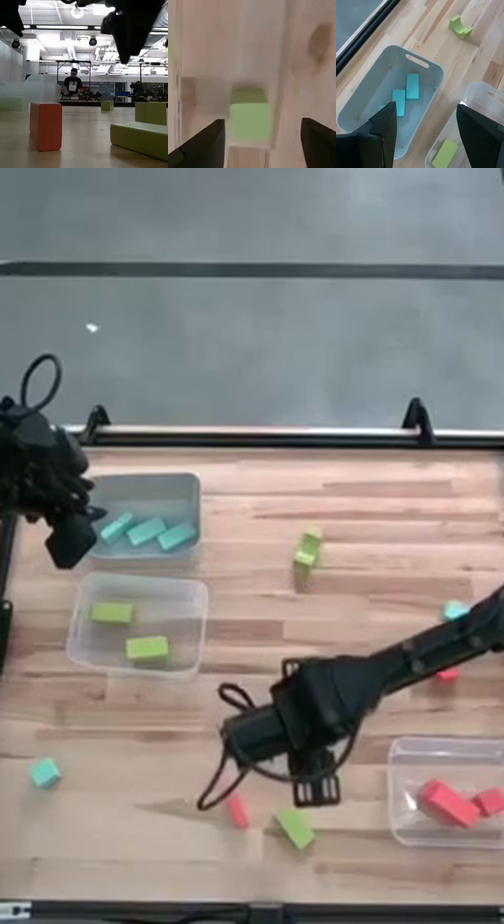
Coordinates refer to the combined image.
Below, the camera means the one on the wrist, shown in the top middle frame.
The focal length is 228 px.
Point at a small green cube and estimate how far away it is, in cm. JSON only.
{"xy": [250, 119], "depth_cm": 17.3}
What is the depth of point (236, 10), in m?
0.177
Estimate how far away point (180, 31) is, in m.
0.182
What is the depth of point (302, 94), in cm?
19.8
